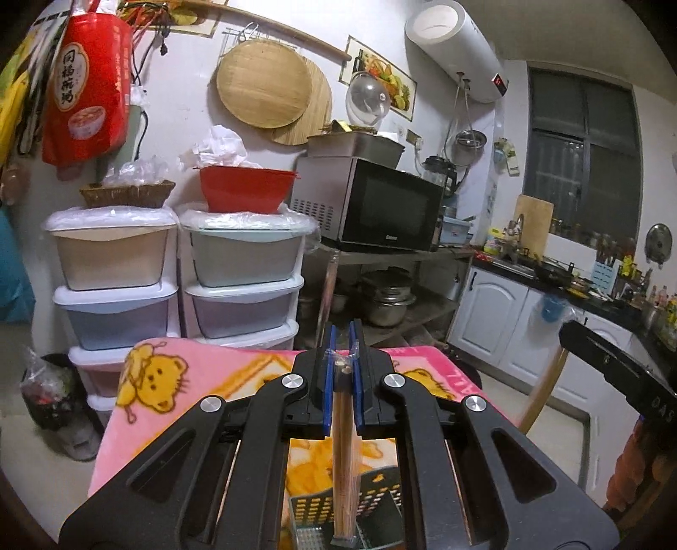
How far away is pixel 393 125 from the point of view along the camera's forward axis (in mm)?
1253

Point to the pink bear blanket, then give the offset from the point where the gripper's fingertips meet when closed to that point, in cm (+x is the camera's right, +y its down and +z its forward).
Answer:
(169, 393), offset (-31.7, 19.8, 24.5)

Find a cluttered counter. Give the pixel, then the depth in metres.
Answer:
[549,279], 1.134 metres

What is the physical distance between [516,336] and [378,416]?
67.96 inches

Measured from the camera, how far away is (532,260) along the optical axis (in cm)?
143.3

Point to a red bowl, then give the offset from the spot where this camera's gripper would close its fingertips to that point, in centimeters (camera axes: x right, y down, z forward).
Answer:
(245, 188), offset (-22.6, -23.1, 45.7)

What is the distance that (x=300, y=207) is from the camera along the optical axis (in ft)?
3.012

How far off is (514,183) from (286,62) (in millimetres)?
1901

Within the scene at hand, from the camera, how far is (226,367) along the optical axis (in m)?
0.495

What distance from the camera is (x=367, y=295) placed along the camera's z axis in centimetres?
111.3

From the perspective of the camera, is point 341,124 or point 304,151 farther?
point 304,151

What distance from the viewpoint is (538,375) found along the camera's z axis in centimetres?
120.2

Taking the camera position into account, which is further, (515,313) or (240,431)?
(515,313)

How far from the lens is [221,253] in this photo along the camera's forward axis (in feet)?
1.840

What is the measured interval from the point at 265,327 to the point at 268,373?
0.243 m

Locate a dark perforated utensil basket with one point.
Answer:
[380, 495]

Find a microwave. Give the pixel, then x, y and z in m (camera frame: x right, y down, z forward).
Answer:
(380, 211), at (0.134, -0.182, 0.802)

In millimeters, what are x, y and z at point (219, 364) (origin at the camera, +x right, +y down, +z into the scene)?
(-256, 205, 496)

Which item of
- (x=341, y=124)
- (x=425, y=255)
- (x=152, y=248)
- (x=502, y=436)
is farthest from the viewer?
(x=425, y=255)

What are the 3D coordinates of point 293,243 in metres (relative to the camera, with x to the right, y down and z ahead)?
(-0.120, -0.070, 0.689)

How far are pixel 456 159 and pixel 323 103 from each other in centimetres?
124.1

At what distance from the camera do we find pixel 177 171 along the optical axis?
0.564 m
